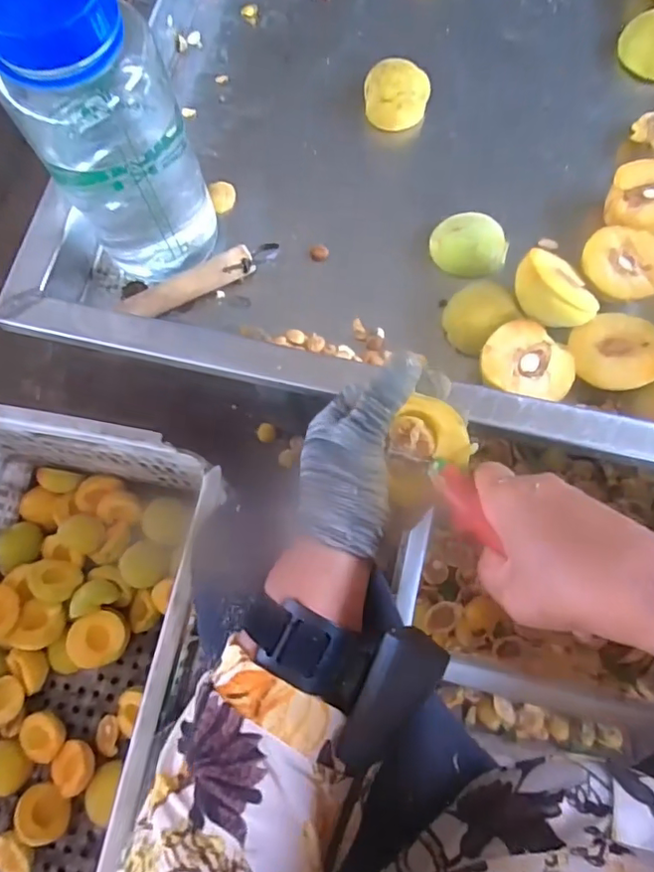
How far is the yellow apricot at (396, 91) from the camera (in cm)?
48.3
